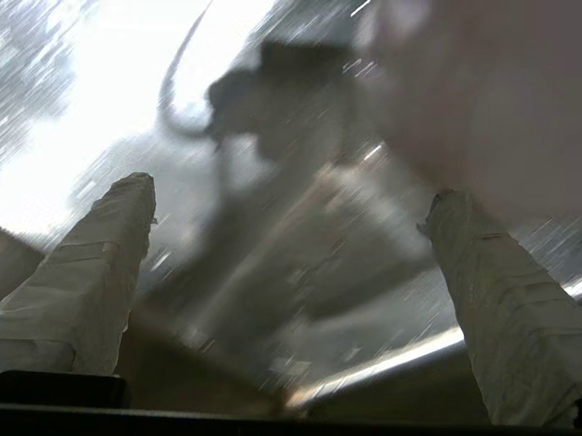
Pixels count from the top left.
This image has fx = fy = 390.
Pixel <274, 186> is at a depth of 0.209 m.
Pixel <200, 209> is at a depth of 0.215 m.
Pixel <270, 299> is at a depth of 0.243 m.
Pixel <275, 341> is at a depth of 0.265 m.
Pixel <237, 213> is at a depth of 0.216 m.
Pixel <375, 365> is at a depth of 0.267 m.
